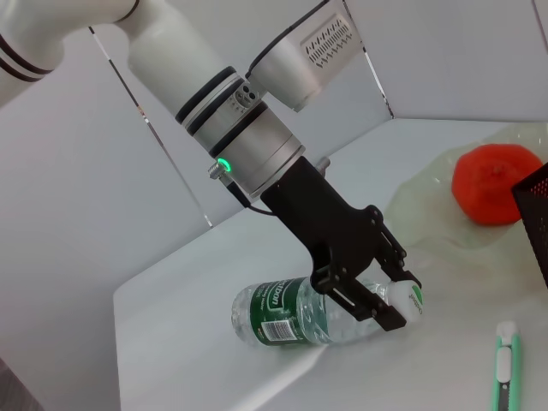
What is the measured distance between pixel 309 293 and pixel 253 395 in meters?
0.10

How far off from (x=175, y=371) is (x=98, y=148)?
446mm

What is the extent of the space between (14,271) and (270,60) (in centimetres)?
69.7

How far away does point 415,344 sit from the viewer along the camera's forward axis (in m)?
0.41

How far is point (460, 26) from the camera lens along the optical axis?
0.70m

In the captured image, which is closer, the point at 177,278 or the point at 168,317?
the point at 168,317

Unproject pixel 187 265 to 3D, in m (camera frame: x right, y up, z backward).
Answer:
(-0.146, -0.094, -0.823)

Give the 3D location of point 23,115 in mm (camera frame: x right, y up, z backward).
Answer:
(-397, 142, -812)

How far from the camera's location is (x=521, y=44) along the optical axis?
62.4 cm

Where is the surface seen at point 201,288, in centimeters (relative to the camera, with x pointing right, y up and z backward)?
(-10.8, -11.3, -71.7)

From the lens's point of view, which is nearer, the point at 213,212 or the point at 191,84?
the point at 191,84

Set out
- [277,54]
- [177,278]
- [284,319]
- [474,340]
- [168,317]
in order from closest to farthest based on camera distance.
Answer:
[277,54] < [474,340] < [284,319] < [168,317] < [177,278]

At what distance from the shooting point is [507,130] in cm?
55.6

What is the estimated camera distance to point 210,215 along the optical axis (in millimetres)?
939

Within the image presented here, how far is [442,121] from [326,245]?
0.56 m

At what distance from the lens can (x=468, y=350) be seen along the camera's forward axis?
0.38 meters

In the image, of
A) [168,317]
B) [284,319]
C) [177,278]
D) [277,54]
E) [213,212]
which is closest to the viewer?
[277,54]

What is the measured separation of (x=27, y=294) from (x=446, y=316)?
2.329 ft

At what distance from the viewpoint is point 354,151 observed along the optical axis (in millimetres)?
932

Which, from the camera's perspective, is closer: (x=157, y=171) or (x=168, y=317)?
(x=168, y=317)

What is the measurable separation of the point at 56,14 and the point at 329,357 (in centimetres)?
33.6

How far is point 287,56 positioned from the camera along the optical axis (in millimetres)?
335

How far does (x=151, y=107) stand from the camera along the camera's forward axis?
0.87m
